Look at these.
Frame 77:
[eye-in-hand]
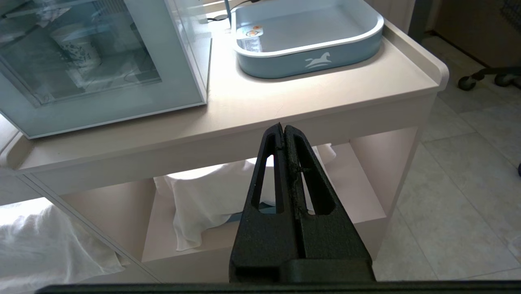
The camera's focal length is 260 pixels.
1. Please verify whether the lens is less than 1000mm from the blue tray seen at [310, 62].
yes
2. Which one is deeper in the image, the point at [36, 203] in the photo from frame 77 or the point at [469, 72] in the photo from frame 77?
The point at [469, 72] in the photo from frame 77, it's more distant.
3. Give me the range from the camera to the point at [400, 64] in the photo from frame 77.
Approximately 540mm.
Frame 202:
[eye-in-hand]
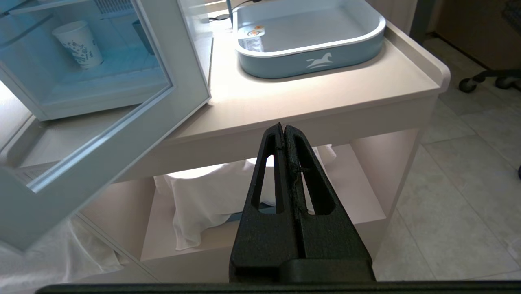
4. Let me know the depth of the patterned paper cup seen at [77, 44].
Approximately 591mm.
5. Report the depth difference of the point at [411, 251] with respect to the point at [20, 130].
586mm behind.
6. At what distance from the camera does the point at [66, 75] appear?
Its depth is about 613mm.
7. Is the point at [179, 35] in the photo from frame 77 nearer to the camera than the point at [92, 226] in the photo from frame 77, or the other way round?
The point at [179, 35] in the photo from frame 77 is in front.
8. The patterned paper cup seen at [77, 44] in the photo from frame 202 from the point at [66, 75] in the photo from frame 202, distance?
Just about 79mm.
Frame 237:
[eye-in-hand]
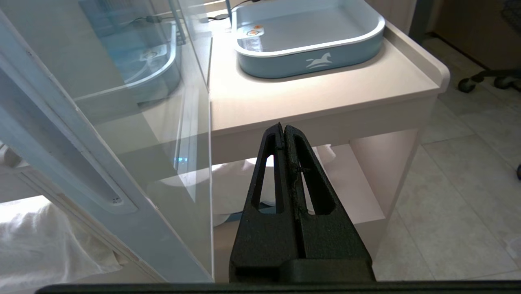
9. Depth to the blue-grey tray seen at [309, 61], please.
I'd say 554mm.
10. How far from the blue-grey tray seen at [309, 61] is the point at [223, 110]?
Looks like 209mm.
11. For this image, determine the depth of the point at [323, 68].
Approximately 566mm.
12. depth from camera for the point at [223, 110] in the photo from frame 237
The depth is 525mm.
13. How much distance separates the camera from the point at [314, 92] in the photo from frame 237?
It's 523mm away.
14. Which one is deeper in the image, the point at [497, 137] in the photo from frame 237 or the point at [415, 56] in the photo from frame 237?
That would be the point at [497, 137] in the photo from frame 237.
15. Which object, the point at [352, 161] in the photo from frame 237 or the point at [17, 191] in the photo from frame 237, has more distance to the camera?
The point at [352, 161] in the photo from frame 237.
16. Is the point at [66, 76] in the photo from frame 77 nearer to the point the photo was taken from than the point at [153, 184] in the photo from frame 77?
yes
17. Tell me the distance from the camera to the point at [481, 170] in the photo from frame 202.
Approximately 1330mm.
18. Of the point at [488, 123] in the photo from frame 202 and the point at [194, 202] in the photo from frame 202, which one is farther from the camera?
My answer is the point at [488, 123] in the photo from frame 202.
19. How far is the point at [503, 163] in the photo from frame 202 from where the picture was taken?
Estimated at 1337mm.
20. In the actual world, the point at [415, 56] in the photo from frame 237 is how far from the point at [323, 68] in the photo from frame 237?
approx 180mm
